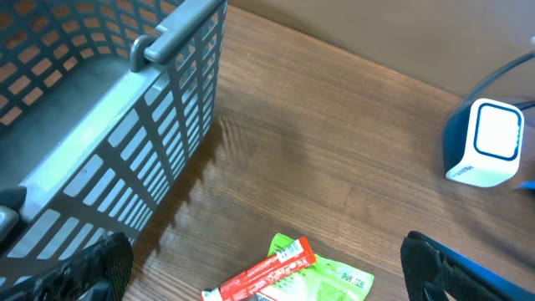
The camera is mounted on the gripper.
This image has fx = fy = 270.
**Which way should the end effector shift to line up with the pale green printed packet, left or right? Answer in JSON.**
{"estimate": "right"}

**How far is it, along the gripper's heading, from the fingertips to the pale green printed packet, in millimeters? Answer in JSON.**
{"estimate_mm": 161}

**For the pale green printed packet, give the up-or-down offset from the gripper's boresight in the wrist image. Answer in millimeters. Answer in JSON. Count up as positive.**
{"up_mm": -223}

